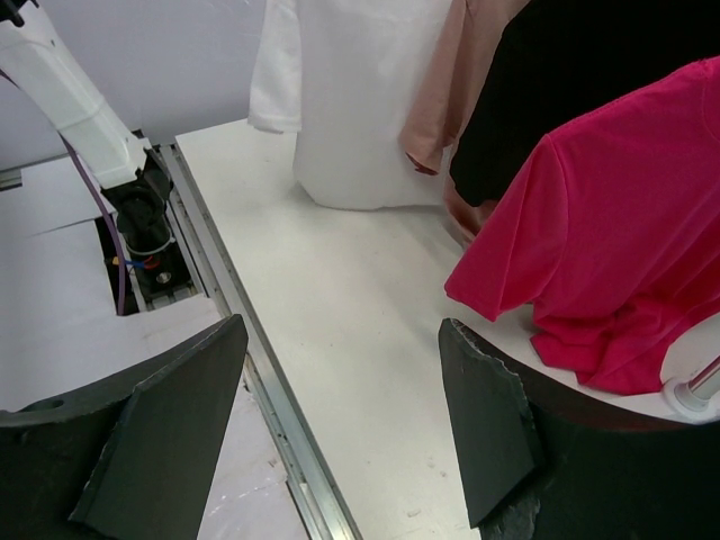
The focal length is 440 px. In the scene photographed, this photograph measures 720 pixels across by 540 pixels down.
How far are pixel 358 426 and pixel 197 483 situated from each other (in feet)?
1.381

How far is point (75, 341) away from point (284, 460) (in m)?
0.322

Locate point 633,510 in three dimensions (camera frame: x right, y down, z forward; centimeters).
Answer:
(3.3, 2.8, 5.2)

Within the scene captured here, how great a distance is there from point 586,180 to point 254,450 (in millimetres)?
425

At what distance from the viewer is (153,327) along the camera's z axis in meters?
0.582

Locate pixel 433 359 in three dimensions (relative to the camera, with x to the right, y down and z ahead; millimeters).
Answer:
(94, 106, 565)

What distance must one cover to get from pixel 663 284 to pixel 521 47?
32.9 cm

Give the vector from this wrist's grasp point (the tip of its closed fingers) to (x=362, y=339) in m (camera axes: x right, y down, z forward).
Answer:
(0.010, 0.066, 0.432)

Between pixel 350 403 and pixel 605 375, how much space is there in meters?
0.307

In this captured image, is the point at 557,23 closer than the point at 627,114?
No

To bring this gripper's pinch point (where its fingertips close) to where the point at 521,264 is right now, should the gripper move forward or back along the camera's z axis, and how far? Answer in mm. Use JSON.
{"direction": "forward", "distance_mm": 294}

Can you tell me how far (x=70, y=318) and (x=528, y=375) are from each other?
0.656 m

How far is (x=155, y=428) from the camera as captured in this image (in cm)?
8.3

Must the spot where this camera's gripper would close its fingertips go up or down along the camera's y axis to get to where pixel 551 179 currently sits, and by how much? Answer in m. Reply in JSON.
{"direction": "up", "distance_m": 0.096}

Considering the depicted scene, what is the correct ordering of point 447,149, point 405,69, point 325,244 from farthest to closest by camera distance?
1. point 325,244
2. point 447,149
3. point 405,69

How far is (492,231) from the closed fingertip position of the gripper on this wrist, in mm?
300

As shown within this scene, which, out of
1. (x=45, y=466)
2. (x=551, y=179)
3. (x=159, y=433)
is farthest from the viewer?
(x=551, y=179)

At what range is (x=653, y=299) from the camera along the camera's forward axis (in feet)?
1.806

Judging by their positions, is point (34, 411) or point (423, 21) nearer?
point (34, 411)

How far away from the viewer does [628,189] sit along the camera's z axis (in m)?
0.379

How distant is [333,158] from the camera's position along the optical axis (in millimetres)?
655

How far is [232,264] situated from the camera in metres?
0.662

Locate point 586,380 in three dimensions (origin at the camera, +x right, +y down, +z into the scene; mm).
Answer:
(280, 129, 541)

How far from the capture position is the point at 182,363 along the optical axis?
0.320 ft

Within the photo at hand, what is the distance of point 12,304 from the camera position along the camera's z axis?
0.602 metres

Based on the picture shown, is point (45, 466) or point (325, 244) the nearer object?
point (45, 466)

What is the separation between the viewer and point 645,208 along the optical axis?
0.400 m
